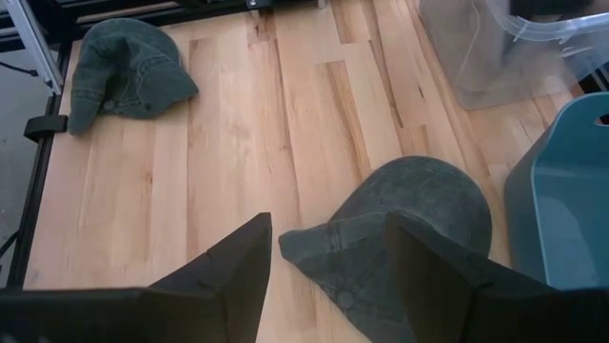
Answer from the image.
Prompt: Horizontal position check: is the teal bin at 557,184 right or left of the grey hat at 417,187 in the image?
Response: right

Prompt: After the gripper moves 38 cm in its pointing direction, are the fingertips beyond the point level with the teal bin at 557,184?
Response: yes

